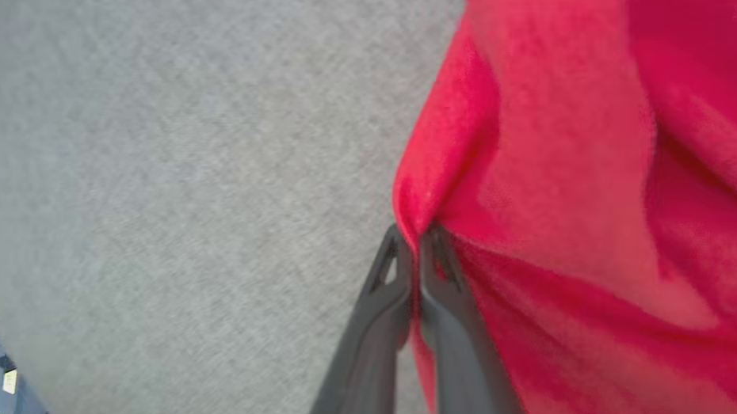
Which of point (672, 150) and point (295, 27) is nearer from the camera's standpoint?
point (672, 150)

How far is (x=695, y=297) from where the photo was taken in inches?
3.05

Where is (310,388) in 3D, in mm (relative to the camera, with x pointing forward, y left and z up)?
(123, 18, -57)

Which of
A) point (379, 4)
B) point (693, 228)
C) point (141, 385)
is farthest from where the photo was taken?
point (141, 385)

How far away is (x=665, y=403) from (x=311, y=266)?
0.10 meters

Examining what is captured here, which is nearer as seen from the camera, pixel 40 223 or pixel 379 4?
pixel 379 4

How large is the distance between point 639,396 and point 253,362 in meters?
0.11

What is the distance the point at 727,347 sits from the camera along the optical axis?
0.257 feet

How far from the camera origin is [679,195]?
0.08m

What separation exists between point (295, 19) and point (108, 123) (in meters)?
0.07

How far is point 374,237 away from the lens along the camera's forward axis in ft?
0.36

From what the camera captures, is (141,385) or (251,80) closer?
(251,80)

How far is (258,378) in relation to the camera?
12.9 cm

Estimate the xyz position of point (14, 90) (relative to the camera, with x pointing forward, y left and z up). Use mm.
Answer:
(149, 130, 43)

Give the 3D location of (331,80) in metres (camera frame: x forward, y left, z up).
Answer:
(0.111, 0.010, 0.036)

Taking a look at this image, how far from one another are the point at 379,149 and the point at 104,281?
0.371ft

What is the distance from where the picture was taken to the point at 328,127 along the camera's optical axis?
0.11 m

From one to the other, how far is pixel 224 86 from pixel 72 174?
7.0 cm

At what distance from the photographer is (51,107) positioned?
0.470 ft

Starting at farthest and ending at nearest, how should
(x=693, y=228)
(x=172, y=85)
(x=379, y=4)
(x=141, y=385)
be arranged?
1. (x=141, y=385)
2. (x=172, y=85)
3. (x=379, y=4)
4. (x=693, y=228)

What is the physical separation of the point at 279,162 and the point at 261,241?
0.03 m

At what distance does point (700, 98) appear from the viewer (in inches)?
2.86

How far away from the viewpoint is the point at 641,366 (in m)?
0.08
